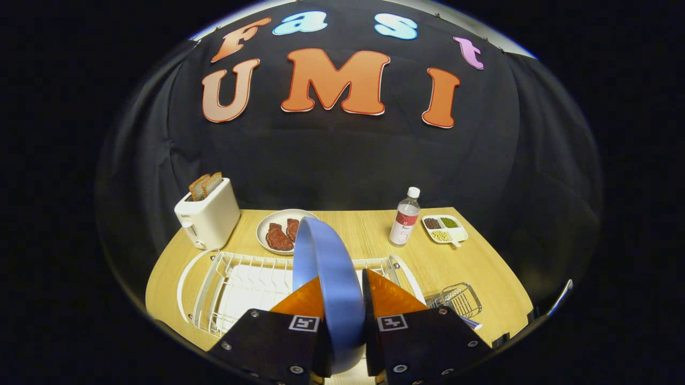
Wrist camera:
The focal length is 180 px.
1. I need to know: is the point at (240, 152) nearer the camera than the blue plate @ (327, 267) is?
no
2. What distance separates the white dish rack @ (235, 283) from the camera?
29.8 cm
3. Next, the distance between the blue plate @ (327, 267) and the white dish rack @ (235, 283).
35.7 cm
